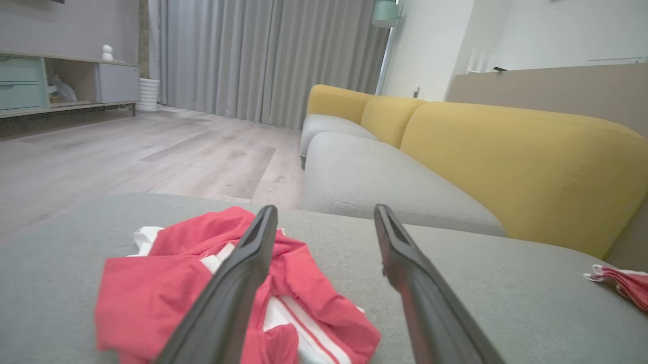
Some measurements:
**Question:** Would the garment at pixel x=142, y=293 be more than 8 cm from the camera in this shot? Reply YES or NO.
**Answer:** YES.

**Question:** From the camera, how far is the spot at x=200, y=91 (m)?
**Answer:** 3.24 m.

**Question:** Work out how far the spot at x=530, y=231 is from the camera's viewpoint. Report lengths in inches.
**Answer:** 27 in.

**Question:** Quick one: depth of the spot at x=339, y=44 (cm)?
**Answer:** 320 cm.

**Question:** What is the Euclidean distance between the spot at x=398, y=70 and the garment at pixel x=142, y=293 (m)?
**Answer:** 3.08 m.

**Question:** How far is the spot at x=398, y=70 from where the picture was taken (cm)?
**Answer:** 272 cm.

